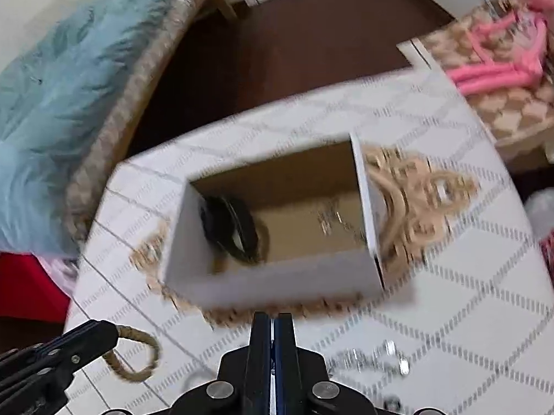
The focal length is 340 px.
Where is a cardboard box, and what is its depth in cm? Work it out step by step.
Location: (287, 192)
Endpoints: (256, 160), (274, 304)
Apparent size = √((274 − 256)² + (304 − 160)²) = 145 px
Real size ≈ 13.5 cm
Depth = focal length × real size ÷ apparent size = 340 × 13.5 ÷ 145 = 31.7 cm
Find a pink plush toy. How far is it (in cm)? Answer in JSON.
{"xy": [525, 22], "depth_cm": 47.3}
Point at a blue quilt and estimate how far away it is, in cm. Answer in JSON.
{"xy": [42, 113], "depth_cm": 60.0}
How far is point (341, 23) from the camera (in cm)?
144.0
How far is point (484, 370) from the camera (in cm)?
20.4
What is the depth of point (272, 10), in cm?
185.5
